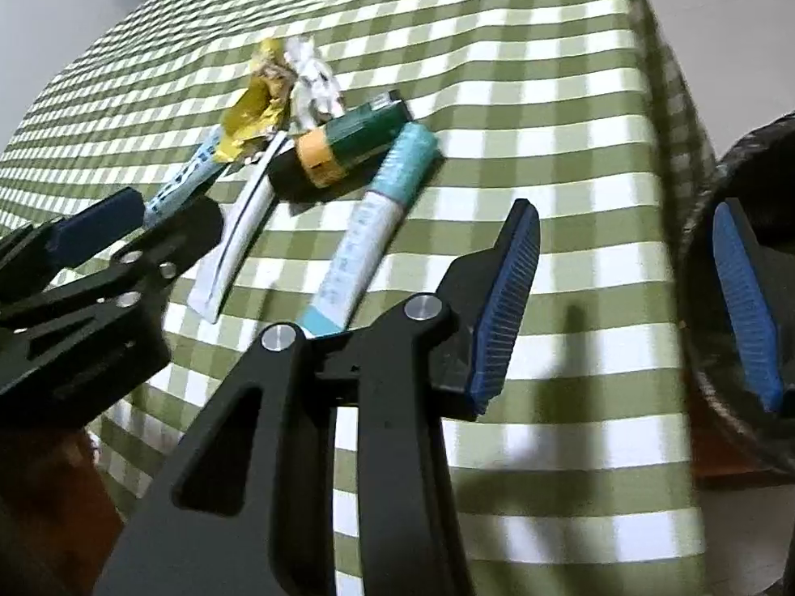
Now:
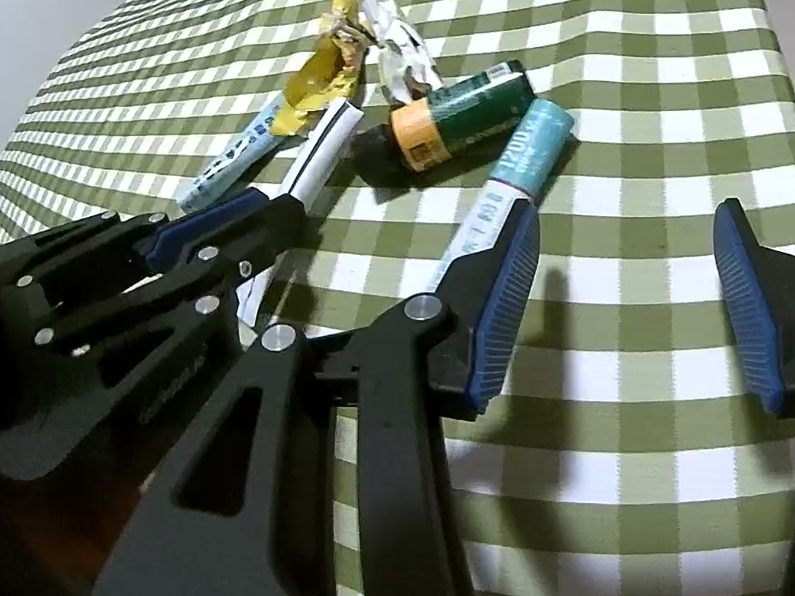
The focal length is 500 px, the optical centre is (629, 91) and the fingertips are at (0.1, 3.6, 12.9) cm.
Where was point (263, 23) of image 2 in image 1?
[210, 64]
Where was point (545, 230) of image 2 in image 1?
[410, 233]
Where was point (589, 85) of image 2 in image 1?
[461, 108]
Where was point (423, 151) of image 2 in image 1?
[322, 170]
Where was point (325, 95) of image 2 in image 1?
[257, 126]
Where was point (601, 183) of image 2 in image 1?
[460, 193]
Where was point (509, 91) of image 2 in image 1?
[388, 116]
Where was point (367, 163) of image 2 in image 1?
[282, 182]
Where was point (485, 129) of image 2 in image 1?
[370, 149]
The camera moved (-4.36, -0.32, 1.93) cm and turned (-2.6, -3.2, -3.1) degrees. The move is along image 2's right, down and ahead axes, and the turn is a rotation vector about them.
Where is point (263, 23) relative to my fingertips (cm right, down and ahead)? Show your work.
Same point in image 1: (210, 64)
Lens distortion: too large to triangulate
Estimated depth ~ 24.8 cm
Right of the camera ~ -22.8 cm
Down from the camera ~ -4.2 cm
Offset = (right, down, depth) - fingertips = (-22.8, -4.2, 24.8) - (0.1, 3.6, 12.9) = (-22.9, -7.8, 11.9) cm
Is that point where the fingertips would close? no
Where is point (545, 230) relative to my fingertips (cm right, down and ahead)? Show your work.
Same point in image 1: (410, 233)
Lens distortion: too large to triangulate
Estimated depth ~ 14.3 cm
Right of the camera ~ -2.5 cm
Down from the camera ~ 4.1 cm
Offset = (right, down, depth) - fingertips = (-2.5, 4.1, 14.3) - (0.1, 3.6, 12.9) = (-2.6, 0.5, 1.4) cm
Is that point where the fingertips would close? maybe
